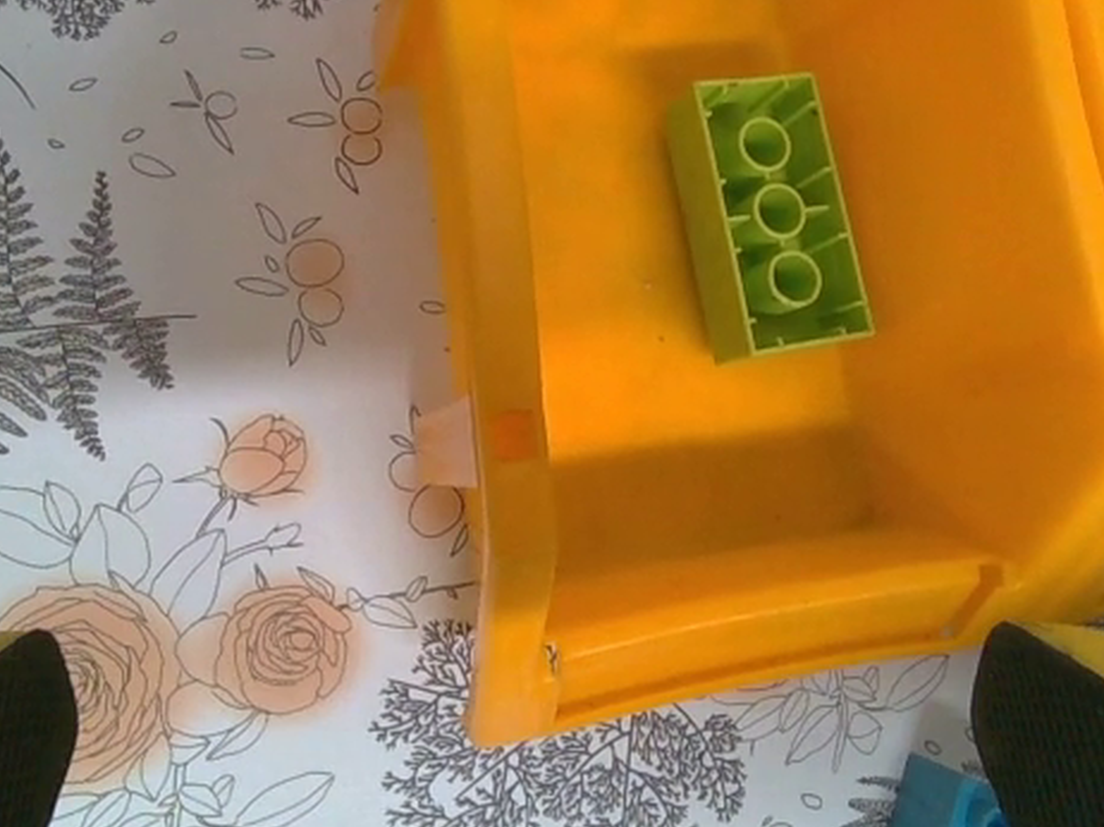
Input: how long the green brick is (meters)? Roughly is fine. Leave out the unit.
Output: 0.06
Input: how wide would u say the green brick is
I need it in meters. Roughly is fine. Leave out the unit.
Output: 0.04
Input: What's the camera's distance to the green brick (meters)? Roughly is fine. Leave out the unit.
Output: 0.21
